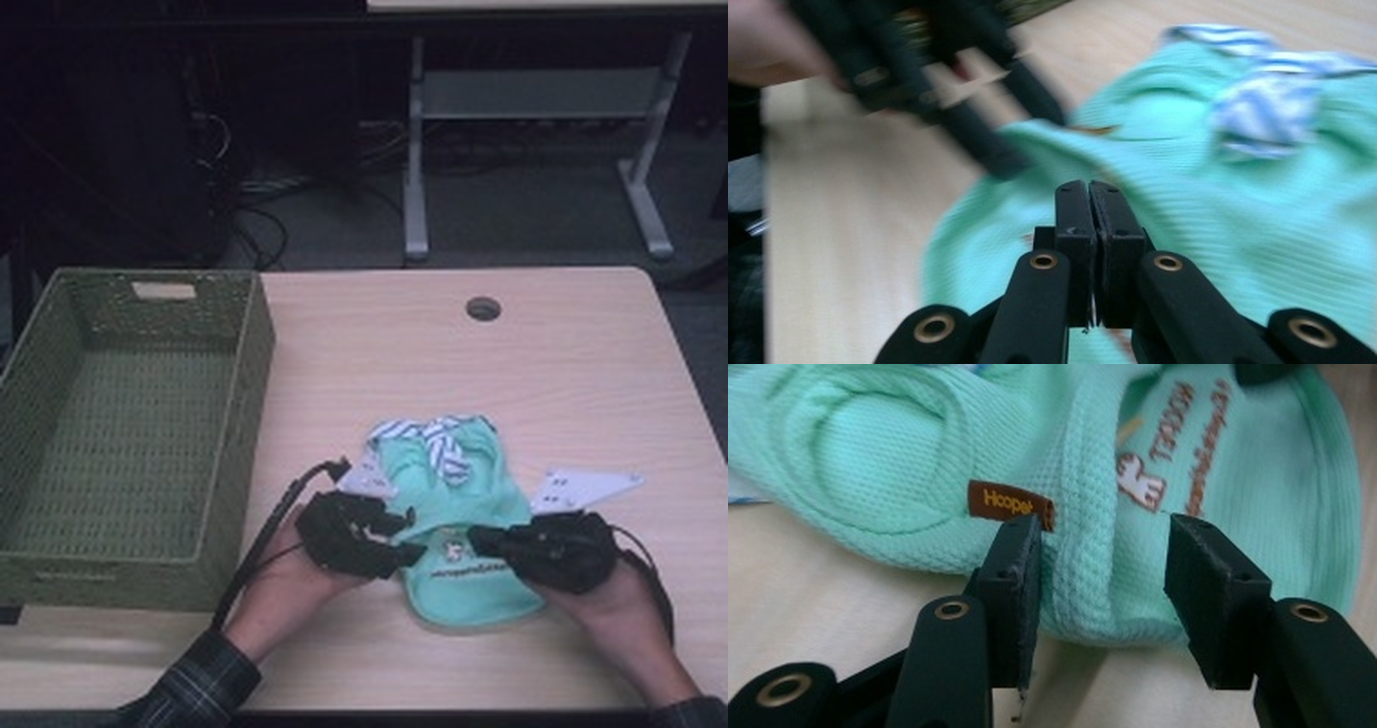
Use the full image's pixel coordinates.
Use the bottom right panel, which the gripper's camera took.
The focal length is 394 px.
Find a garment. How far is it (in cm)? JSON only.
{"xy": [1095, 567], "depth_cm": 9.3}
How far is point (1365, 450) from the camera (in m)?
0.184
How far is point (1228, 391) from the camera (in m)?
0.169
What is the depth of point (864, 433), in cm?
12.5
